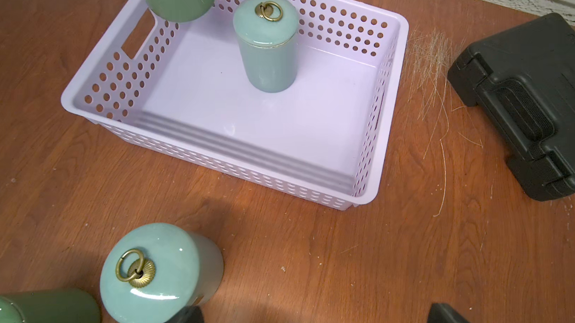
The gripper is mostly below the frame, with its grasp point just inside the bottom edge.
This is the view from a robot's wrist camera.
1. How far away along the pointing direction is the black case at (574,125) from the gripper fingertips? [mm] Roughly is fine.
246 millimetres
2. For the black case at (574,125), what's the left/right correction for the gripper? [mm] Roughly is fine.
Right 330 millimetres
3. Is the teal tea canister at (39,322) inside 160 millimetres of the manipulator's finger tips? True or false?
False
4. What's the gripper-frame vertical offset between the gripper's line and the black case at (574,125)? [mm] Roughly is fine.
Up 15 millimetres
